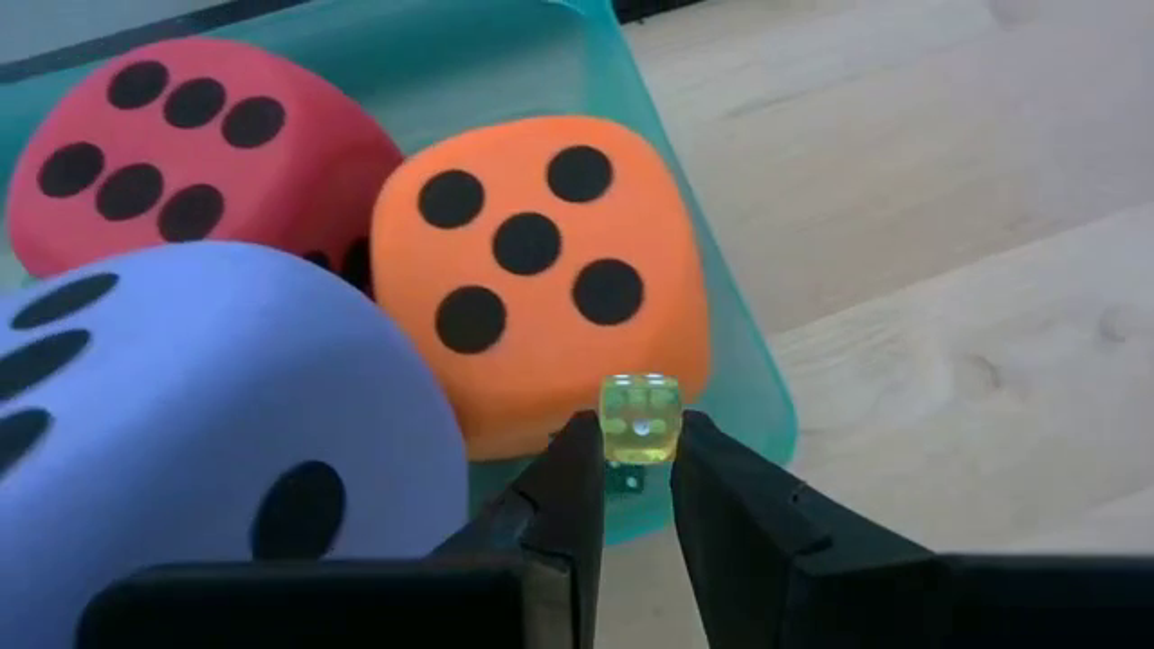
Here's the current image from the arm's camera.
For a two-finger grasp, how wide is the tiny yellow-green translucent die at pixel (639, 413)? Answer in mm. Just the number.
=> 14
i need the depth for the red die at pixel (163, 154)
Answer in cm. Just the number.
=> 14.6
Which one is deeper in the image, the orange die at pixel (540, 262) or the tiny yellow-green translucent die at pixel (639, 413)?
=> orange die
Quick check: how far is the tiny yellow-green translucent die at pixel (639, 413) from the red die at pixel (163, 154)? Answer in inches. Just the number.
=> 5.4
